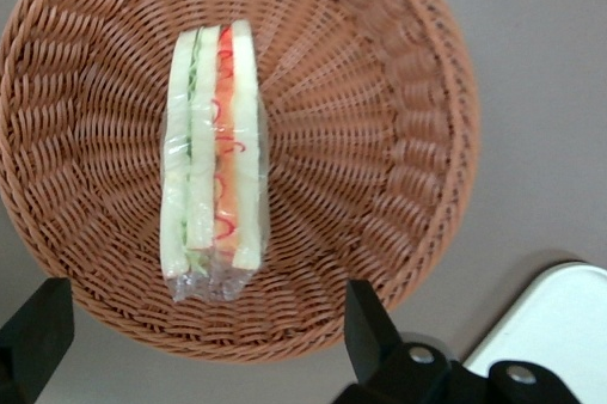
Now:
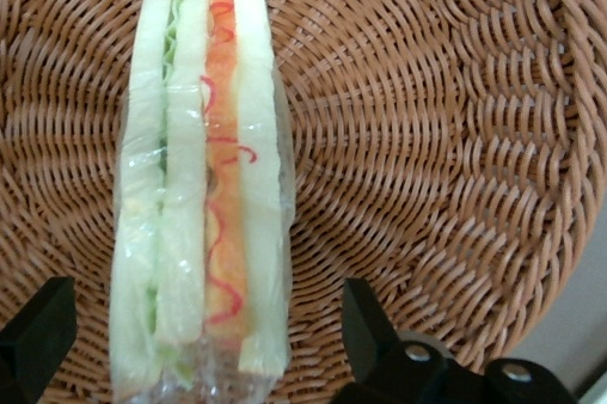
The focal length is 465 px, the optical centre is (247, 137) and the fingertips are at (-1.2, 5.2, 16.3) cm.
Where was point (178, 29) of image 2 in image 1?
[197, 68]
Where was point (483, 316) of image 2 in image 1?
[401, 261]
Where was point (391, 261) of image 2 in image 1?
[346, 228]
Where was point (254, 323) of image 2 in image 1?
[241, 240]
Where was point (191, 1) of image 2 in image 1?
[206, 50]
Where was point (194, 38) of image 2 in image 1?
[207, 74]
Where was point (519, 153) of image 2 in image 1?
[425, 149]
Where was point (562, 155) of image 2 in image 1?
[447, 151]
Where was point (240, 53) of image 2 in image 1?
[236, 85]
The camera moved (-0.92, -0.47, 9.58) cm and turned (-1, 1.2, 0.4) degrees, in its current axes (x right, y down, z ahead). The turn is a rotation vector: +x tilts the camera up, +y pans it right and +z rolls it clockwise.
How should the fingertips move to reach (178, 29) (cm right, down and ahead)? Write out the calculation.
In image 1: (197, 68)
Lens distortion: small
Corrected for the turn = (197, 68) rotated by (1, -1.2, -0.4) degrees = (186, 60)
Disparity in y = 60 - 29 = 31 px
Pixels from centre = 60 - 137 = -77 px
Depth = (focal length * move down - pixels from centre * move ahead) / disparity = (465 * (-0.47) - (-77) * 9.58) / 31 = (-218.55 - (-737.66)) / 31 = 519.11 / 31 = 16.7 cm
Right of the camera = (x - centre x) * depth / focal length = (178 - 247) * 16.7 / 465 = -2.5 cm
Down from the camera = (y - centre y) * depth / focal length = (29 - 137) * 16.7 / 465 = -3.9 cm
Offset = (right, down, depth) - fingertips = (-2.5, -3.9, 16.7) - (-1.2, 5.2, 16.3) = (-1.3, -9.1, 0.4) cm
Would closing now pinch that exact spot? no
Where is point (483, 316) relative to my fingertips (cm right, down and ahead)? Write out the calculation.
In image 1: (401, 261)
Lens distortion: small
Corrected for the turn = (401, 261) rotated by (1, -1.2, -0.4) degrees = (390, 251)
Disparity in x = 390 - 483 = -93 px
Pixels from centre = 390 - 247 = 143 px
Depth = (focal length * move right - pixels from centre * move ahead) / disparity = (465 * (-0.92) - 143 * 9.58) / (-93) = (-427.8 - 1369.94) / (-93) = -1797.74 / (-93) = 19.3 cm
Right of the camera ≈ 9.9 cm
Down from the camera ≈ 7.5 cm
Offset = (right, down, depth) - fingertips = (9.9, 7.5, 19.3) - (-1.2, 5.2, 16.3) = (11.1, 2.3, 3.0) cm
Would closing now pinch that exact spot? no
